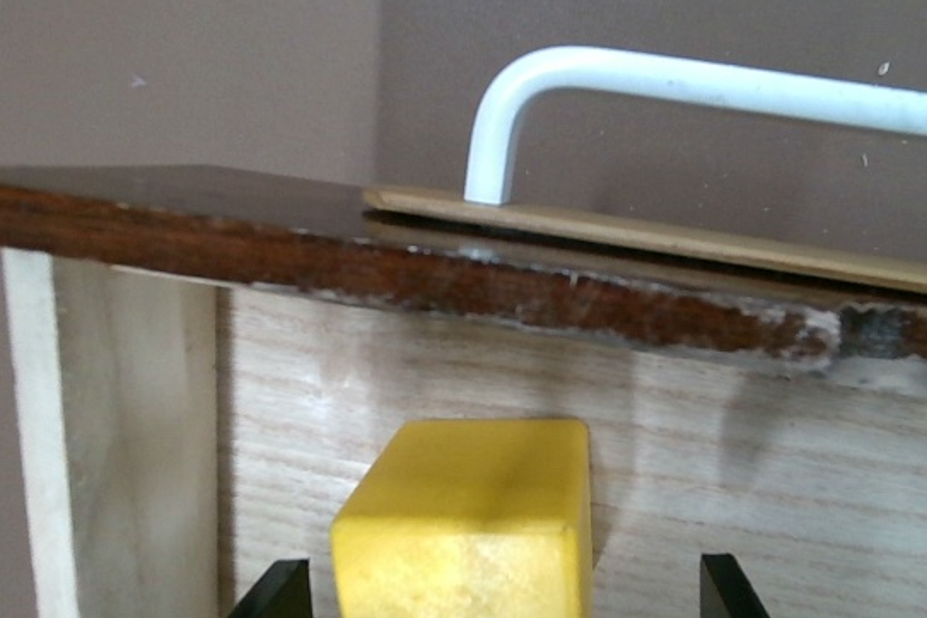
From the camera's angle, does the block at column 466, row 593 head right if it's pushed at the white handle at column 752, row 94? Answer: Yes.
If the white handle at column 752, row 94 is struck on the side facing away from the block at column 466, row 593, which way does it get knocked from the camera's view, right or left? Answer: Left.
